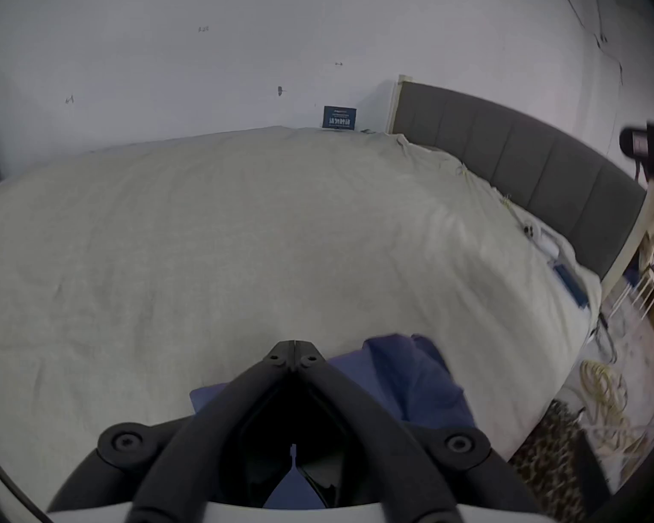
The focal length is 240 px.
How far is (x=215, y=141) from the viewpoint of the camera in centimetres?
71.5

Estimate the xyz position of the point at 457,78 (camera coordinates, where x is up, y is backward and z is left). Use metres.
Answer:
(1.122, -1.116, -0.887)

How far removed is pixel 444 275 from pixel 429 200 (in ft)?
0.827

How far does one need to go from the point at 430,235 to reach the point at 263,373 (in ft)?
1.420

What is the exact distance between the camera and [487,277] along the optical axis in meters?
0.382

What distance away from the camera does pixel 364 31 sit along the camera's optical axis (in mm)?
792

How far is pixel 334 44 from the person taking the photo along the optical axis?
2.626ft

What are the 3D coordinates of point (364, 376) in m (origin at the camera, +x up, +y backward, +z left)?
(-0.099, -0.195, -0.034)

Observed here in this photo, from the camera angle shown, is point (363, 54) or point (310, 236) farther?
point (363, 54)

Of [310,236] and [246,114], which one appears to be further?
[246,114]

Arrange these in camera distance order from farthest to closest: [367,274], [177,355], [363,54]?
[363,54]
[367,274]
[177,355]

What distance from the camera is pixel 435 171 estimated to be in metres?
0.708

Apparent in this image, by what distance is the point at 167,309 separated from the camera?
0.776 ft

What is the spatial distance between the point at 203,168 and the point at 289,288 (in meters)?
0.426

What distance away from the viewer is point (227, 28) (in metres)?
0.599

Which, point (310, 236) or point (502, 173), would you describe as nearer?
point (310, 236)

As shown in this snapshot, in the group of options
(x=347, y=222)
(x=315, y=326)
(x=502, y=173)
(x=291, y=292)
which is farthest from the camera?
(x=502, y=173)

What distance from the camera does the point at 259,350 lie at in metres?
0.233

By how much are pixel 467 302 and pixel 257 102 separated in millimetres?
1057

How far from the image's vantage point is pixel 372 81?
3.241 feet

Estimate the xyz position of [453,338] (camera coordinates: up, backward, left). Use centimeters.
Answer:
(-10.2, -28.4, -16.6)

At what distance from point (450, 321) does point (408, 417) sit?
16.6cm

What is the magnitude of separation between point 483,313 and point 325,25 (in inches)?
47.18
